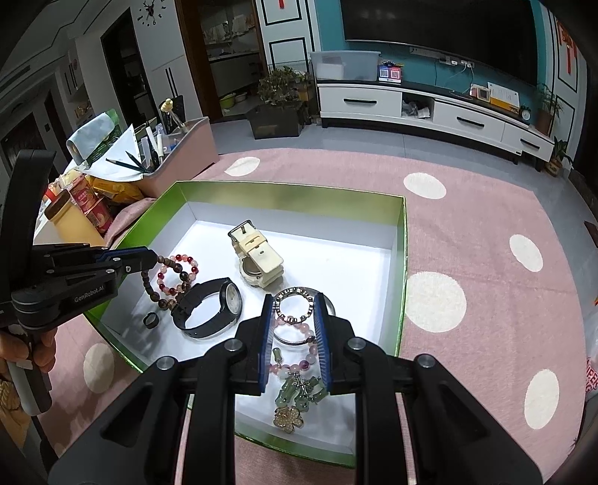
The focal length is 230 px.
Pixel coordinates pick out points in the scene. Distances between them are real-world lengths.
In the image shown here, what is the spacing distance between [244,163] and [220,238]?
20.1 cm

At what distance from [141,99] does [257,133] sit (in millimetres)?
2978

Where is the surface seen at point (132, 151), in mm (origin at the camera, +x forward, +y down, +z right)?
(369, -194, -348)

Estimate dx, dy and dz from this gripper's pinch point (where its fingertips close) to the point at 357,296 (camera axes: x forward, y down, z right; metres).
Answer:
(0.080, 0.014, 0.057)

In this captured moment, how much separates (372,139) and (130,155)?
1495 millimetres

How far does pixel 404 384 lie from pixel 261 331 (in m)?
0.06

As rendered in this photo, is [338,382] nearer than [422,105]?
Yes

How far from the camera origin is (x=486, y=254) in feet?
0.70

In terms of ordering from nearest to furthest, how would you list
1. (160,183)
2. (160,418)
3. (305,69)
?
1. (160,418)
2. (160,183)
3. (305,69)

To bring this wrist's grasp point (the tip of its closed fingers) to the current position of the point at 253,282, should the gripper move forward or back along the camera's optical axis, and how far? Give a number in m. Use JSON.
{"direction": "forward", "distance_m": 0.093}

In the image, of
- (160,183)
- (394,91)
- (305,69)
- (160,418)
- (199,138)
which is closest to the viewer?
(160,418)

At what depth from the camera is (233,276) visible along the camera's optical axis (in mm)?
245

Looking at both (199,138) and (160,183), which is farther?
(199,138)

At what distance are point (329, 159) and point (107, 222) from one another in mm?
467

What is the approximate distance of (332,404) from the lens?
0.472 feet

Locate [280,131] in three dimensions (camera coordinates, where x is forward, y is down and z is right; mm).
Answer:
(1585, -830, -116)

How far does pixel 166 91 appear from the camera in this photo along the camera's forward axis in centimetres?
201.7

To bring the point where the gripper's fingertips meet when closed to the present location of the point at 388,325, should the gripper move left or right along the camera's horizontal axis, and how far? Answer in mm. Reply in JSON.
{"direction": "right", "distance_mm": 66}

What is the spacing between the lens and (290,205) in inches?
9.41

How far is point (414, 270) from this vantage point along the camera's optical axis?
21.9 centimetres

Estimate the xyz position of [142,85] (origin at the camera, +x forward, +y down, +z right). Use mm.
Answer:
(2590, -2718, -2647)

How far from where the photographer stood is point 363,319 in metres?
0.19

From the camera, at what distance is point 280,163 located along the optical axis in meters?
0.40

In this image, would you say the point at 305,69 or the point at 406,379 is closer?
the point at 406,379

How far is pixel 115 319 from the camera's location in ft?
0.64

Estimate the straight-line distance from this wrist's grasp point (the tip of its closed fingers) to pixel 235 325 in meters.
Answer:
0.10

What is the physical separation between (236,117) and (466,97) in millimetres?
2317
